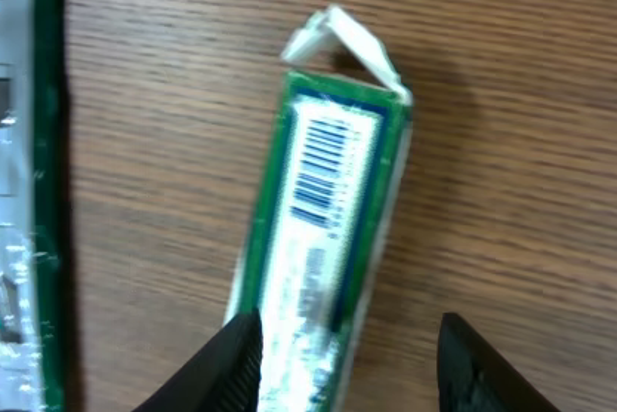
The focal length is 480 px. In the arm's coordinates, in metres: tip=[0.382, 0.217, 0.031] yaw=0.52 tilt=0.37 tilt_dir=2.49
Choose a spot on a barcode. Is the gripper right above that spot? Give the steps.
Barcode: pixel (329, 131)
Going straight down, the gripper lands at: (361, 298)
Error right in the picture ≈ -0.007 m
Error up in the picture ≈ 0.040 m
Picture right, in the arm's axes = (cos(yaw), sin(yaw)) = (cos(0.52), sin(0.52)) = (0.868, 0.497)
Picture up, in the arm's axes = (-sin(yaw), cos(yaw)) = (-0.497, 0.868)
Move = error right × picture right + error up × picture up = -0.007 × (0.868, 0.497) + 0.040 × (-0.497, 0.868) = (-0.026, 0.031) m
Target = tip + move = (0.382, 0.217) + (-0.026, 0.031) = (0.356, 0.248) m
Distance to move = √((-0.026)² + 0.031²) = 0.040 m
Lined up (within 0.02 m)? 0.040 ≥ 0.02, so no
